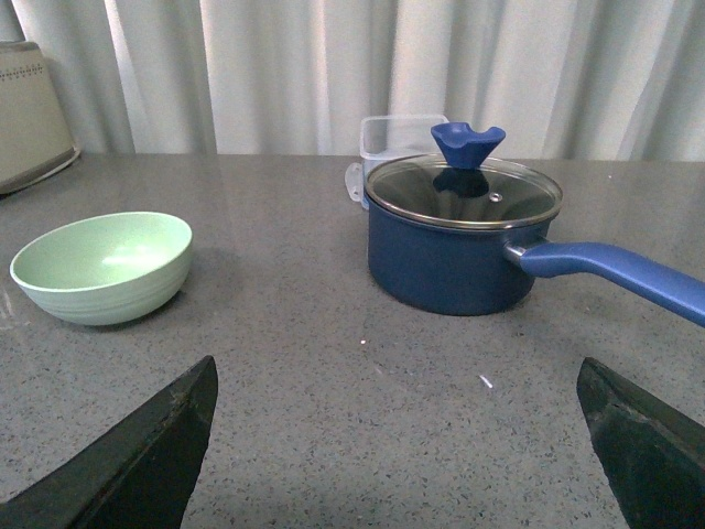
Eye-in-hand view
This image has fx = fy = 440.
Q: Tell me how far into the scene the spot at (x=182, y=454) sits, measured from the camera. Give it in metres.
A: 0.083 m or so.
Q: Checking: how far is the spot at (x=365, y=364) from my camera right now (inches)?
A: Maybe 12.8 in.
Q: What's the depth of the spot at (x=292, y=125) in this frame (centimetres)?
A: About 76.5 cm from the camera.
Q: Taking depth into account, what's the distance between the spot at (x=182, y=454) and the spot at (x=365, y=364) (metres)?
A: Around 0.248 m.
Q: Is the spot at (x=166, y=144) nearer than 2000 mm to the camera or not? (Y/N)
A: Y
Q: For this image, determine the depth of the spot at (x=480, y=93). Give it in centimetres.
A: 72.5 cm, roughly.
